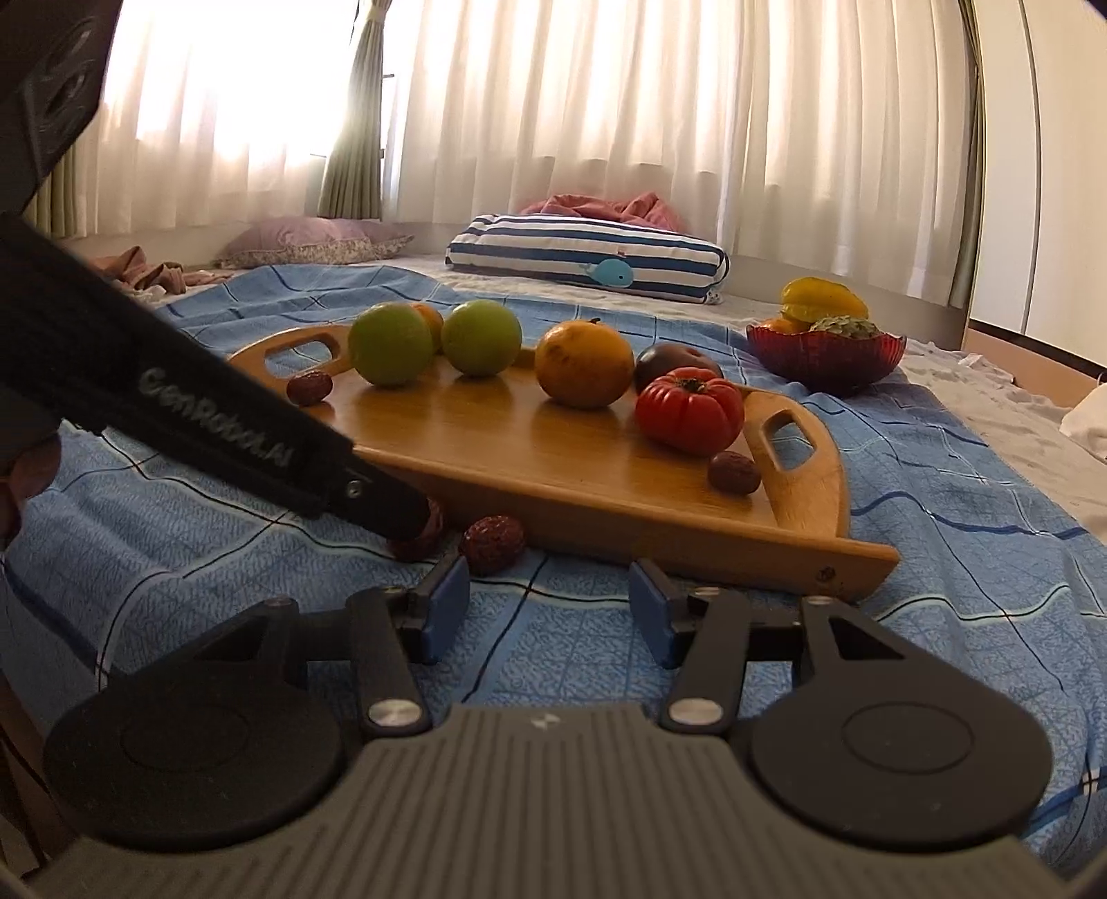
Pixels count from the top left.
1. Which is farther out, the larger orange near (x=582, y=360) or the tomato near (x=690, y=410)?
The larger orange.
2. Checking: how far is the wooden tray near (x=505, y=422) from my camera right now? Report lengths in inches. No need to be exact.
Approx. 12 in.
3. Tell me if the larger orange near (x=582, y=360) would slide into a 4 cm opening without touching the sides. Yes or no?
No.
